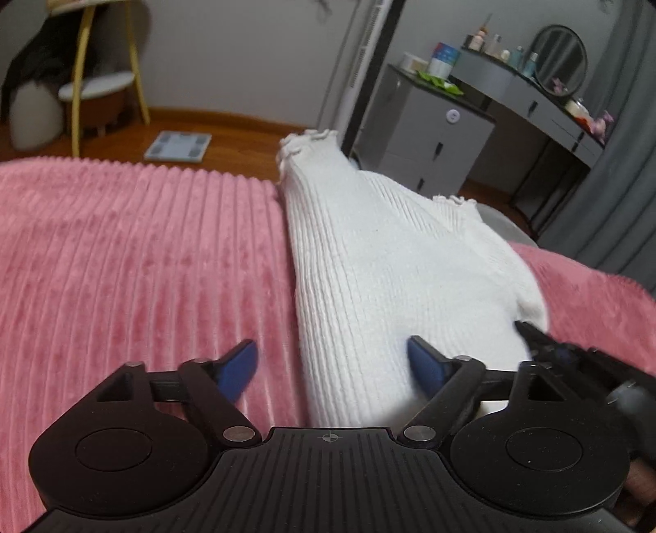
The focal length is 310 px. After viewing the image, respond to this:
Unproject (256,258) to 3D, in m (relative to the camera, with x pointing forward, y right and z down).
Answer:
(0.197, -0.047, -0.009)

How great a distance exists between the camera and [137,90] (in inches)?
42.70

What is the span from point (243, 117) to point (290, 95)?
262mm

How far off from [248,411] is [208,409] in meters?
0.065

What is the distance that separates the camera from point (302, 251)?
172 mm

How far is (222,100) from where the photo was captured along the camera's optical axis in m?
1.292

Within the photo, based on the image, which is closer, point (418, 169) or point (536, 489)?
point (536, 489)

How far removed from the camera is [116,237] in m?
0.168

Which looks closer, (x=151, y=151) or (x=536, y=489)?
(x=536, y=489)

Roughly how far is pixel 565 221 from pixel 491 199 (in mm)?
522

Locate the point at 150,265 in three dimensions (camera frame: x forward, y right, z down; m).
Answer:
(0.164, -0.108, -0.004)

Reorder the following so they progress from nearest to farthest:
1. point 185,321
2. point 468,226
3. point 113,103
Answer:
1. point 185,321
2. point 468,226
3. point 113,103

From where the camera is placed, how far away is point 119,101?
1.070 m

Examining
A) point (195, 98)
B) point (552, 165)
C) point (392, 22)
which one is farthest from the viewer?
point (552, 165)

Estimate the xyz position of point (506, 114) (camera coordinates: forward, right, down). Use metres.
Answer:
(1.311, 0.966, -0.861)

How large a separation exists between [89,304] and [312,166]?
170mm

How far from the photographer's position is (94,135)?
1077mm

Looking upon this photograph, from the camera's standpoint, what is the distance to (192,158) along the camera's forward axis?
43.69 inches

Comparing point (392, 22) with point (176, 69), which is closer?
point (392, 22)

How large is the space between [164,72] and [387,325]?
1632 millimetres

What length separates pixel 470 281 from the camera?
7.51 inches

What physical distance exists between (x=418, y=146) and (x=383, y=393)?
1.149 metres

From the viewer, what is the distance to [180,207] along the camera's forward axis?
0.680ft
